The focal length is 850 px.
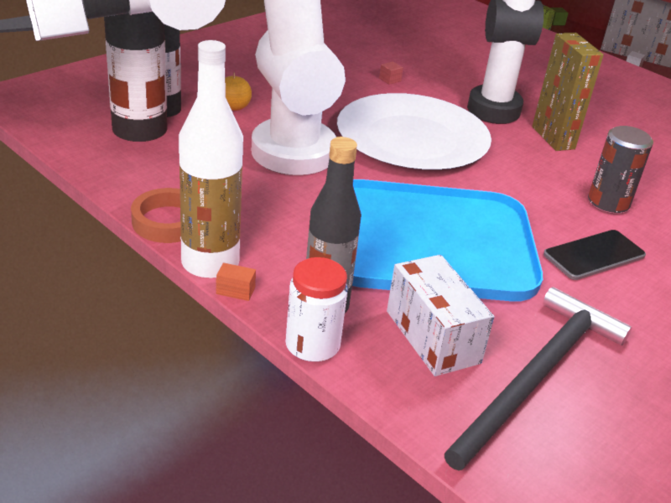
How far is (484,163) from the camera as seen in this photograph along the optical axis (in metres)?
1.405

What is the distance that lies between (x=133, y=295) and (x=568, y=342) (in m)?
1.212

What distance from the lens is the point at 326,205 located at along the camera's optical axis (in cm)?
97.3

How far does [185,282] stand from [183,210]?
10.2 cm

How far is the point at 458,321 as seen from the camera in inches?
37.77

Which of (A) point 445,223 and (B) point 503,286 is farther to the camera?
(A) point 445,223

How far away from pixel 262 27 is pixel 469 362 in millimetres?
1021

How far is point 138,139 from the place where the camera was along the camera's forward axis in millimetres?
1356

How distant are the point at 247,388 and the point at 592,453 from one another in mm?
977

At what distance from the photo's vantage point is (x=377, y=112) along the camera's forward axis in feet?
4.909

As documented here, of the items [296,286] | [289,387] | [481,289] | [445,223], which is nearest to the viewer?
[296,286]

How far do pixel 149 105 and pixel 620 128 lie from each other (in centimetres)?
71.8

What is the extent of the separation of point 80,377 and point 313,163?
775mm

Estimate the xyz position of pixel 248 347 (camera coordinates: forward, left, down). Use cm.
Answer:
(187.9, 19.1, 21.1)

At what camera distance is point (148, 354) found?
183.4cm

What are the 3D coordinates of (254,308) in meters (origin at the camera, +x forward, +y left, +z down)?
(1.061, 0.100, 0.071)

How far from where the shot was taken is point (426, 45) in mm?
1777

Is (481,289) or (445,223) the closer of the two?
(481,289)

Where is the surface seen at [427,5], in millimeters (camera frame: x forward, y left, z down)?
(1966, -211, -566)

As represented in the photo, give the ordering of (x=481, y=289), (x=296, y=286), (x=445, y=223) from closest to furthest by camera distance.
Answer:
(x=296, y=286), (x=481, y=289), (x=445, y=223)

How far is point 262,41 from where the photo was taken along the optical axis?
4.213ft

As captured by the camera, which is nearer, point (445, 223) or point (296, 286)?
point (296, 286)

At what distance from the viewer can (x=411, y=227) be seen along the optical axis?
123.0cm
